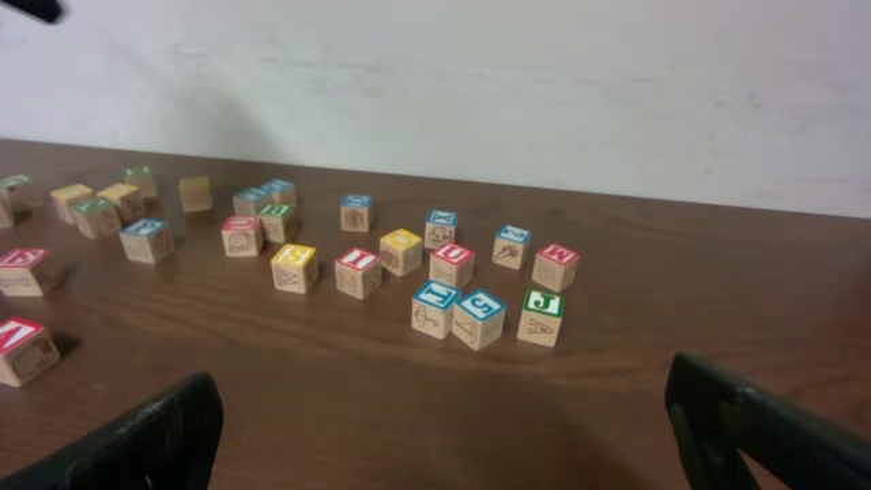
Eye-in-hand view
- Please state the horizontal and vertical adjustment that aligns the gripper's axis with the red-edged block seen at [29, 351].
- Go 269 mm left and 116 mm down.
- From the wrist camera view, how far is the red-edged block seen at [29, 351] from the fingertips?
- 334 mm, roughly.
